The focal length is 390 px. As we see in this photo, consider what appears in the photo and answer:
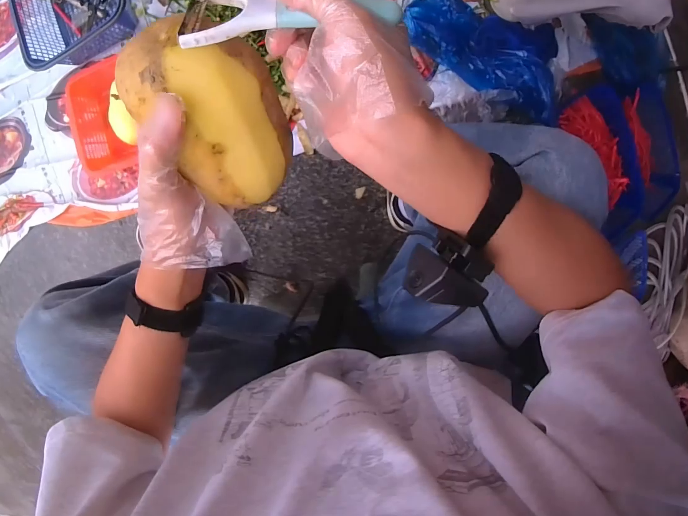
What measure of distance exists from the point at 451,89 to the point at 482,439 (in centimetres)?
68.1

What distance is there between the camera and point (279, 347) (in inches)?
18.07

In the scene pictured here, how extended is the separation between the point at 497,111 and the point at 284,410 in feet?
2.49

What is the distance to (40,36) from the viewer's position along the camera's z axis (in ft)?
1.65

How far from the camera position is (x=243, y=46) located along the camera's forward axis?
0.22m

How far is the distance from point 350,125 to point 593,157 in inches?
10.25

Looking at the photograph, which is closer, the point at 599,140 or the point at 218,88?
the point at 218,88

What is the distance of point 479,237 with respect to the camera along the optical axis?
9.46 inches

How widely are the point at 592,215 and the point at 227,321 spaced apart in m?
0.44

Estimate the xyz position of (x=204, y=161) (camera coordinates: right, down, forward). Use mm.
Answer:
(-92, -64, 237)

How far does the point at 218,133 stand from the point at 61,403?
341 mm

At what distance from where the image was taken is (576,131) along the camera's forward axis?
73.9 centimetres

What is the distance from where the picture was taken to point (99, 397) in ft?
0.97

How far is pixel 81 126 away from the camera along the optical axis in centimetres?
56.5

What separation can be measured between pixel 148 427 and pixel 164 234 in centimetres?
19.5

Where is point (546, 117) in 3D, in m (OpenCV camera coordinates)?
(0.438, -0.271, 0.684)

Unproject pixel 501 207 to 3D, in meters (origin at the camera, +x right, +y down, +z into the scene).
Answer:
(0.103, -0.030, 0.232)

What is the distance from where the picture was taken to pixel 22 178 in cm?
65.0

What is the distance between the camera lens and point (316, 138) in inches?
9.26
